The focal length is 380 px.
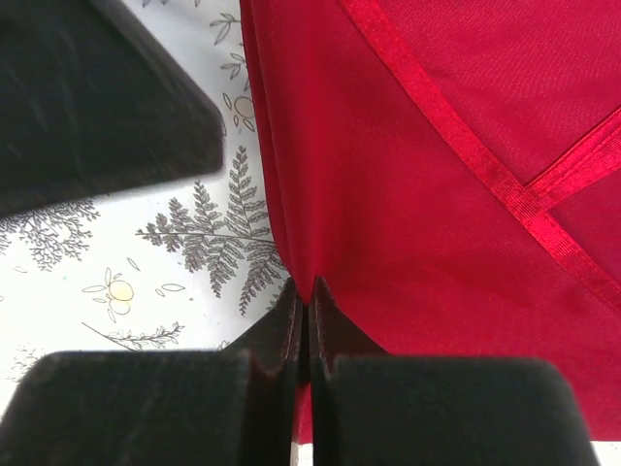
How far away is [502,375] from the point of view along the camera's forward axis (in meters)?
0.033

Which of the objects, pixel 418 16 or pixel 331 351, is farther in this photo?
pixel 418 16

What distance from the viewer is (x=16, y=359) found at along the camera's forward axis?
6.69 inches

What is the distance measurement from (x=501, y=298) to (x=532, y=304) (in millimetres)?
13

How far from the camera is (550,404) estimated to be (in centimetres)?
3.2

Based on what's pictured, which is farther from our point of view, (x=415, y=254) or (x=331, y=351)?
(x=415, y=254)

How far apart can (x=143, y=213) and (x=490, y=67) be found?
13.4 cm

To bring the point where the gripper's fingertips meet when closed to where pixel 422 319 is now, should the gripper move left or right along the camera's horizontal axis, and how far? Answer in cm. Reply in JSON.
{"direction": "right", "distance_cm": 4.7}

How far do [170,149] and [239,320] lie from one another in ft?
0.363

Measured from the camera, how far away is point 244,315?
0.161 m

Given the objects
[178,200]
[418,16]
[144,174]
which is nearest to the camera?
[144,174]

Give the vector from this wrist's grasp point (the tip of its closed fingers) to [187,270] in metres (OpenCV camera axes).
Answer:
(-0.048, -0.006, 0.004)

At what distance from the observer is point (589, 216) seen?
0.140 m

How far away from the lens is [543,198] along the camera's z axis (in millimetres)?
139

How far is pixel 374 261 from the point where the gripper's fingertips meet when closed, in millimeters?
28

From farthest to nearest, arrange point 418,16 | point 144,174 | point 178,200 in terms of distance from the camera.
point 178,200, point 418,16, point 144,174

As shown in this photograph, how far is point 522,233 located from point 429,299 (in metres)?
0.043

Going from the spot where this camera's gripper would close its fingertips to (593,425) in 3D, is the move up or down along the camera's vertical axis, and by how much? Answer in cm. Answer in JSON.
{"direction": "down", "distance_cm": 6.7}

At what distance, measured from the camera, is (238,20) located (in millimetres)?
122

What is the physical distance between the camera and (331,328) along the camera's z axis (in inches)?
3.64

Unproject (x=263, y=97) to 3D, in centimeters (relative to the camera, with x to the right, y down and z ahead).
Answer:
(-1.6, -4.7, 12.8)

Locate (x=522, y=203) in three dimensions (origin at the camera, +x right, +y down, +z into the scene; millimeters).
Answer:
(78, -13, 139)

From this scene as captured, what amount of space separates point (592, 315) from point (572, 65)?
3.83 inches

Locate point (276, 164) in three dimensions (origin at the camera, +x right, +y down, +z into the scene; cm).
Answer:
(-1.2, -2.6, 13.5)

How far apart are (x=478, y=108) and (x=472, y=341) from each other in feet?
0.308

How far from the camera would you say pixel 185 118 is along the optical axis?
0.063 metres

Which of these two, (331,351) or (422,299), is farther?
(422,299)
